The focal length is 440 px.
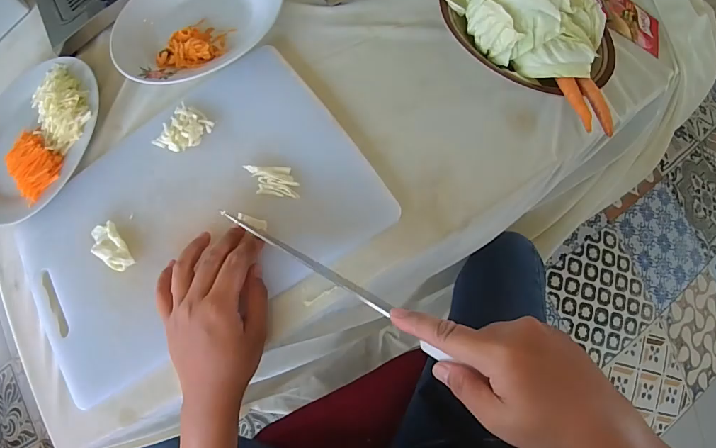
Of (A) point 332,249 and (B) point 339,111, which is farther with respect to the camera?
(B) point 339,111

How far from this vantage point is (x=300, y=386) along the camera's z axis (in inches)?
39.23

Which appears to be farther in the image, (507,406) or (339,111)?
(339,111)

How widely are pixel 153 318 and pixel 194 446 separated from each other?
0.120m

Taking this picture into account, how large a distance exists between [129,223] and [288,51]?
23.8 cm

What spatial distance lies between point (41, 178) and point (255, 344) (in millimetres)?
301

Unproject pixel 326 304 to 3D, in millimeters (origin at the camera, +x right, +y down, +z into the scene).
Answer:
(-26, 67, 359)

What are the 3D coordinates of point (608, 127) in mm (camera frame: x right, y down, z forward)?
(207, -85, 308)

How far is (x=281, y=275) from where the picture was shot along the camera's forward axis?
0.350 m

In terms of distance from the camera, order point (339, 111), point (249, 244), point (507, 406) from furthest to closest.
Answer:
point (339, 111) > point (249, 244) > point (507, 406)

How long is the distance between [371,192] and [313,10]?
0.231 metres

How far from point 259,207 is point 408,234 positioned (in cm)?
12.9

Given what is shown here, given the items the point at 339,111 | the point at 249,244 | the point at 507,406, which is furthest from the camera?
the point at 339,111

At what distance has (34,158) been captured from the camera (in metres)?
0.379

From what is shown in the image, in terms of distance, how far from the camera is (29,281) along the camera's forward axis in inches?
14.25

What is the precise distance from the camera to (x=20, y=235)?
37.6 centimetres

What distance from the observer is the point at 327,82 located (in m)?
0.414

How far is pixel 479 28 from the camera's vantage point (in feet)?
1.180

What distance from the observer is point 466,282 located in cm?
65.8

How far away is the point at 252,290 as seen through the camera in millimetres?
335

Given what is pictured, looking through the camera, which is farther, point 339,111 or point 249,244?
point 339,111

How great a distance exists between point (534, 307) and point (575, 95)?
336mm

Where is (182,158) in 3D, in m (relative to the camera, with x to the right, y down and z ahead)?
(-0.163, -0.066, 0.388)
